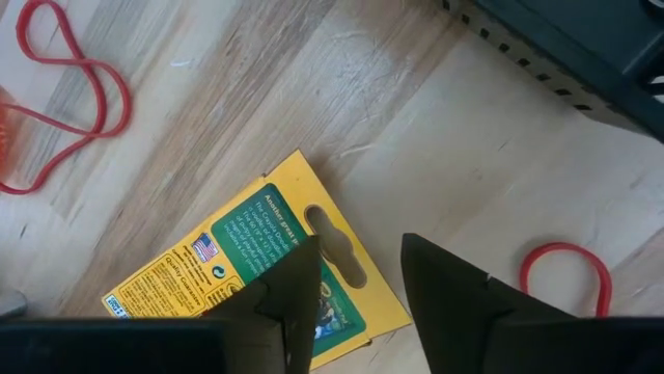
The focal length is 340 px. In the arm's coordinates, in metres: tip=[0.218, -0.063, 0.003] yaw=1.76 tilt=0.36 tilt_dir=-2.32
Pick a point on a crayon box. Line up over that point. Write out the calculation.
Crayon box: pixel (254, 259)
Where the gripper would land: (367, 244)
Offset right in the image ≈ -0.043 m
Offset up in the image ≈ -0.008 m
Image right, in the arm's axes = (cos(yaw), sin(yaw)) = (cos(1.76), sin(1.76)) = (-0.188, 0.982)
Image up, in the arm's axes = (-sin(yaw), cos(yaw)) = (-0.982, -0.188)
Move = offset right · image right + offset up · image up = -0.043 · (-0.188, 0.982) + (-0.008) · (-0.982, -0.188) = (0.016, -0.041) m
New position = tip + move = (0.218, -0.063) + (0.016, -0.041) = (0.234, -0.104) m
Distance to move = √(0.016² + (-0.041)²) = 0.044 m
Already lined up (within 0.02 m)? 0.044 ≥ 0.02, so no
